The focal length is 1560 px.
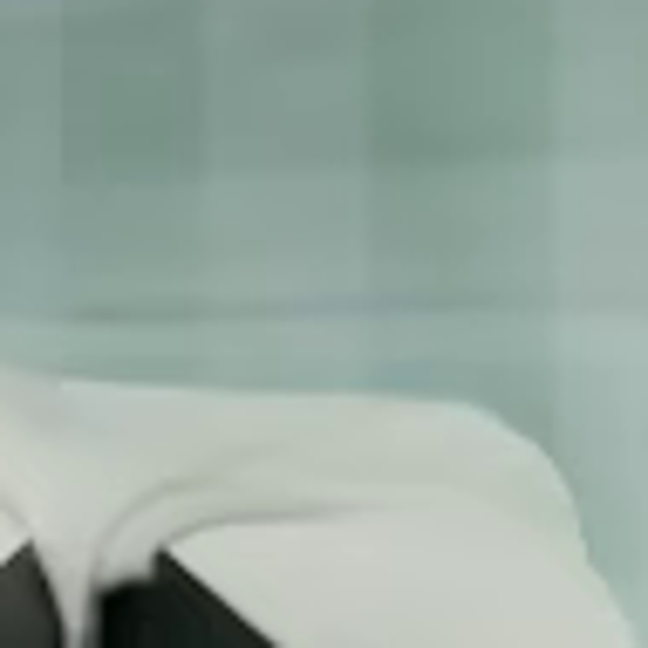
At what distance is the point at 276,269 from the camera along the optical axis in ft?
1.153

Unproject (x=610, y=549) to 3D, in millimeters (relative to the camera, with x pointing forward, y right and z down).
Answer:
(321, 55, 44)

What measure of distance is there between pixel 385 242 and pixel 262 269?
30mm

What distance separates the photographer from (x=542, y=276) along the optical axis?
1.073ft

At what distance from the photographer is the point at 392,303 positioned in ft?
1.117

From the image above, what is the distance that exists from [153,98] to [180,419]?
0.247ft

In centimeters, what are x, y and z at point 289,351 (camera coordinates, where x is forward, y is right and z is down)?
(35.0, -0.8, 0.6)

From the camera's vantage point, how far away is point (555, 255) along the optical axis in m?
0.326

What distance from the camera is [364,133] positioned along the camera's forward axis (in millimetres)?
342

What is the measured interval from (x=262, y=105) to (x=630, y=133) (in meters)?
0.081

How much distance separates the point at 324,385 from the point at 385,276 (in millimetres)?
28

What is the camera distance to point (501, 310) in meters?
0.331

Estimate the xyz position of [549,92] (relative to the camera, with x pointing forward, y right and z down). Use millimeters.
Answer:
(326, 45, -47)

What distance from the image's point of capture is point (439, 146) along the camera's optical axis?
336 mm

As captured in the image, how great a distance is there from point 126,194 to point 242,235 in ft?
0.107

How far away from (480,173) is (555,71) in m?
0.025

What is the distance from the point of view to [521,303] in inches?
12.95

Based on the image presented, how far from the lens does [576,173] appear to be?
0.324m
